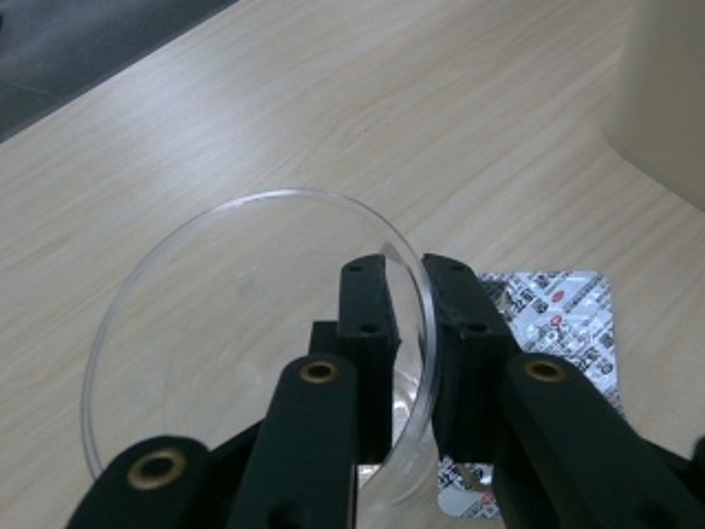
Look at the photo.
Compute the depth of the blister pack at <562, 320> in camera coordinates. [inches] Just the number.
6.2
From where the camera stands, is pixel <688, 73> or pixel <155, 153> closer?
pixel <688, 73>
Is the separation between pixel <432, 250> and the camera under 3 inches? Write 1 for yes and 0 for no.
0
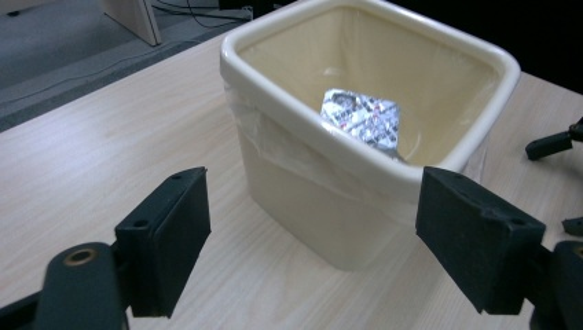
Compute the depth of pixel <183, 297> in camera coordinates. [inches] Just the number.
9.1
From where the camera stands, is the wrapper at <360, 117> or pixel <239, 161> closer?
wrapper at <360, 117>
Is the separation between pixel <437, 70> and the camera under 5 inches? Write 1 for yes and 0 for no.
0
